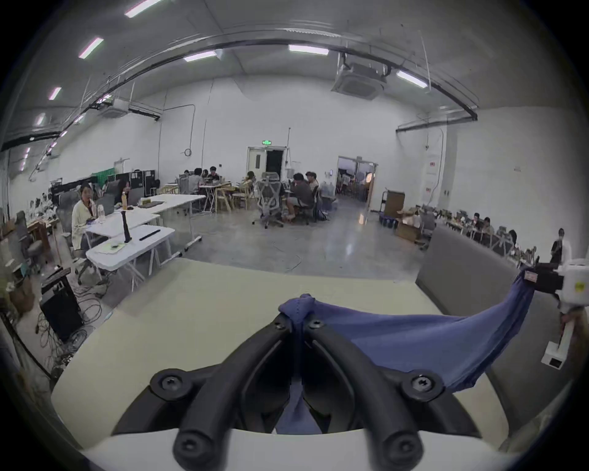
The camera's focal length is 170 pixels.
quick check: point column 367, row 270 or point column 427, row 200 closer to cam?
point column 367, row 270
distance from point column 263, row 222 to point column 289, row 256?
1.67 meters
Which is closer to the camera if you compare point column 342, row 176 and point column 367, row 272?
point column 367, row 272
